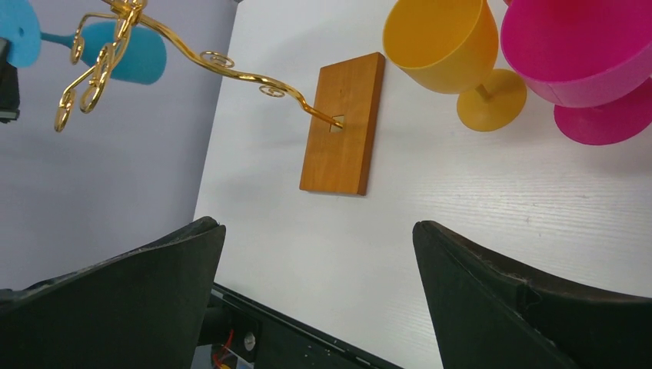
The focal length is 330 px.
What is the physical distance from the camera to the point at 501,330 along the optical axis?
0.255 ft

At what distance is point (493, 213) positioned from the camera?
352mm

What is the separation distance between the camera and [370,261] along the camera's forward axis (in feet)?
1.462

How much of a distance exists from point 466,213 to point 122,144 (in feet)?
2.393

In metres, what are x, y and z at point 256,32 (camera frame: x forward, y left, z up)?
(0.778, 0.158, 0.354)

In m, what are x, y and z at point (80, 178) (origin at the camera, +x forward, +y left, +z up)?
(0.689, 0.510, 0.009)

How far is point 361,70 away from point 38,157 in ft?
2.106

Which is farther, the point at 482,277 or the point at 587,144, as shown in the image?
the point at 587,144

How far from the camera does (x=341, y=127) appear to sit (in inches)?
19.80

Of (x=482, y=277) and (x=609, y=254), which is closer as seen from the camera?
(x=482, y=277)

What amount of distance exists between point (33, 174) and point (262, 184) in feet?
1.457

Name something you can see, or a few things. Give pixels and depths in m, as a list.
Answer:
- table [461,223]: 0.373 m

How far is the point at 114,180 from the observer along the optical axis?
2.405 ft

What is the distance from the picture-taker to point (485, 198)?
0.361 m

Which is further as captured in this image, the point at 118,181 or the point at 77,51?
the point at 118,181

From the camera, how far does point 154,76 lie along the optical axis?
1.610 feet

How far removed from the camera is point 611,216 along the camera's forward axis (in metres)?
0.287

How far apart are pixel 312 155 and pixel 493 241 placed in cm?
29.2
